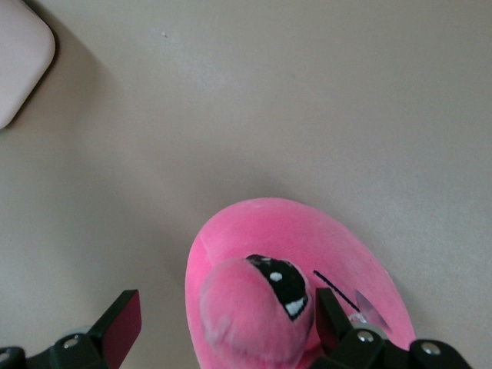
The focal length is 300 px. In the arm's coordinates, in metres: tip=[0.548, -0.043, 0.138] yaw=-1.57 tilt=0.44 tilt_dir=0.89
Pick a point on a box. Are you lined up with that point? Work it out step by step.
Box: pixel (19, 54)
Going straight down, the gripper lands at: (228, 293)
Gap right in the image ≈ -0.342 m
Gap up in the image ≈ 0.275 m
Image right, in the arm's axes = (cos(yaw), sin(yaw)) = (cos(-1.57), sin(-1.57)) = (0.001, -1.000)
Image up, in the arm's axes = (-sin(yaw), cos(yaw)) = (1.000, 0.001)
Move = gap right * image right + gap up * image up = -0.342 * (0.001, -1.000) + 0.275 * (1.000, 0.001) = (0.275, 0.342) m
Goal = tip + move = (0.548, -0.043) + (0.275, 0.342) = (0.823, 0.299) m
Distance to move = sqrt(0.275^2 + 0.342^2) = 0.439 m
Lined up (within 0.02 m)? 0.439 >= 0.02, so no
